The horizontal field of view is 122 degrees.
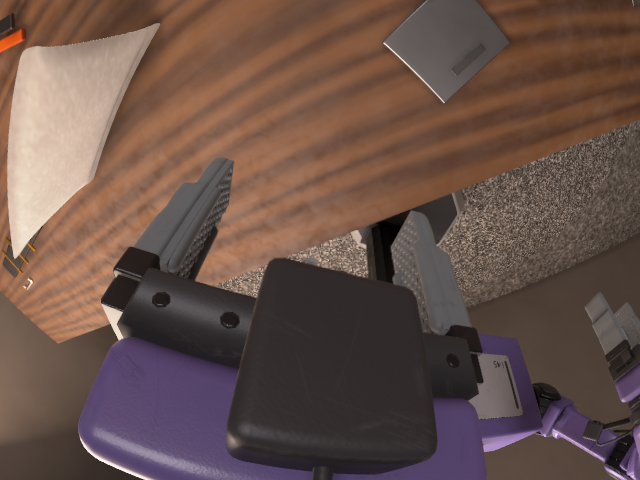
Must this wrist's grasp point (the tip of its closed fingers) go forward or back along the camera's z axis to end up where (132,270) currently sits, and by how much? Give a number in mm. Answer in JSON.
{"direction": "back", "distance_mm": 81}

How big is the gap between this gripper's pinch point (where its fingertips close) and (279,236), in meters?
0.39

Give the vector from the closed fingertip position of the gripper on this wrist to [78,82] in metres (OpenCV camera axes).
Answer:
(-0.260, -0.152, 0.061)

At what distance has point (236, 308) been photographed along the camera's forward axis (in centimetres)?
7.0

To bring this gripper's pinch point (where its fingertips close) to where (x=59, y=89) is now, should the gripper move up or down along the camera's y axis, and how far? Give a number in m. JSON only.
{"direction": "up", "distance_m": 0.135}

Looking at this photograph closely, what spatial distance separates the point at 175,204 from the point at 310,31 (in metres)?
0.33

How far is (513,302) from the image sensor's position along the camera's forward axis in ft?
5.47

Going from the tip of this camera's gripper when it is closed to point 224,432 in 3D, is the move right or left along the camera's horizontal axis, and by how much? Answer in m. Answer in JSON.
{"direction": "left", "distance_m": 0.017}

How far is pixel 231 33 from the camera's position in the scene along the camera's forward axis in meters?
0.32

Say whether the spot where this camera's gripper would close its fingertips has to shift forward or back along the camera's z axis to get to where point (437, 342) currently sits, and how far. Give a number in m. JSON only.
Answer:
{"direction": "back", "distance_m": 0.079}

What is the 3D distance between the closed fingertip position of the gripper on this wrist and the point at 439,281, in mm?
74

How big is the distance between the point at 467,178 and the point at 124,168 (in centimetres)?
59.4

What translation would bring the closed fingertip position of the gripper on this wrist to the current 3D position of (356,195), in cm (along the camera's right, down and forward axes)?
(5.9, -5.3, 31.4)

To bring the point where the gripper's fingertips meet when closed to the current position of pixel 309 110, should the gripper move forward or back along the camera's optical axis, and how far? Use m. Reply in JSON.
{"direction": "forward", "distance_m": 0.231}

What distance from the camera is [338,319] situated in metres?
0.05

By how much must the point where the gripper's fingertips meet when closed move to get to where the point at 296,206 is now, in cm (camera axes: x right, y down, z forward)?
(-3.8, -3.7, 33.5)

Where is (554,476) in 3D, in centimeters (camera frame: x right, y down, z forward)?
(114.9, 115.8, 81.2)

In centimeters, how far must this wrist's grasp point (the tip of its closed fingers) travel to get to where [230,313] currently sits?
9.8

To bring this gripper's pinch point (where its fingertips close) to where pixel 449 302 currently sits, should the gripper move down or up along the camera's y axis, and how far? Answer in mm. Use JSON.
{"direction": "down", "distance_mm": 42}

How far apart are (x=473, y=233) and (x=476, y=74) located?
1287 mm
